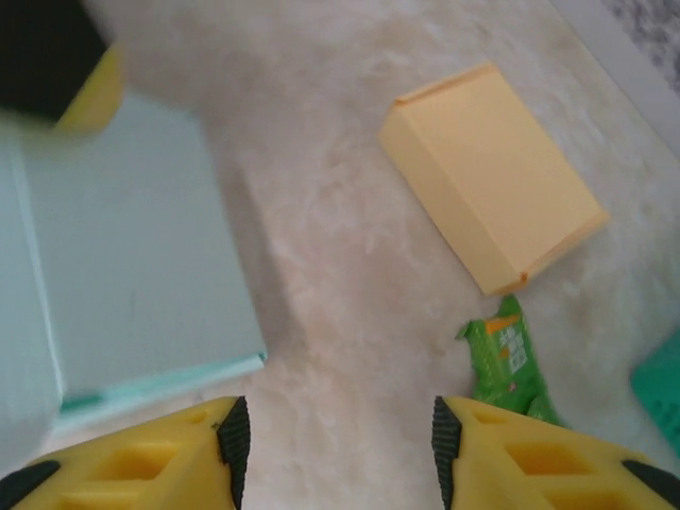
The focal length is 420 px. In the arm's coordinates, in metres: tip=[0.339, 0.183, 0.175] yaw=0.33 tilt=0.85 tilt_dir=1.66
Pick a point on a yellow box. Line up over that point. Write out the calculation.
Yellow box: at (494, 183)
Going straight down, the gripper lands at: (266, 419)
Error right in the picture ~ 0.141 m
Error up in the picture ~ 0.150 m
Picture right, in the arm's axes = (cos(yaw), sin(yaw)) = (cos(0.33), sin(0.33)) = (0.946, 0.324)
Picture up, in the arm's axes = (-sin(yaw), cos(yaw)) = (-0.324, 0.946)
Move = error right * picture right + error up * picture up = 0.141 * (0.946, 0.324) + 0.150 * (-0.324, 0.946) = (0.085, 0.188) m
New position = tip + move = (0.339, 0.183) + (0.085, 0.188) = (0.424, 0.371) m
Distance to move = sqrt(0.085**2 + 0.188**2) = 0.206 m
Lined up to begin with (within 0.02 m)? 0.206 >= 0.02, so no
